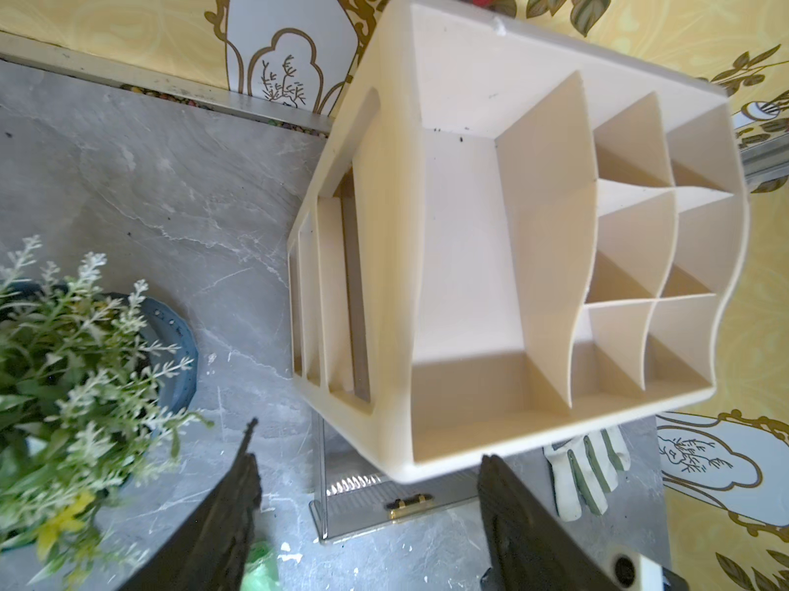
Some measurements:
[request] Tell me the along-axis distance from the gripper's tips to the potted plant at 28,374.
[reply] 6.1 centimetres
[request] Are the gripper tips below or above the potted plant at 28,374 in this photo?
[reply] below
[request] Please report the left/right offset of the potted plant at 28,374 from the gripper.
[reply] left 16.2 centimetres
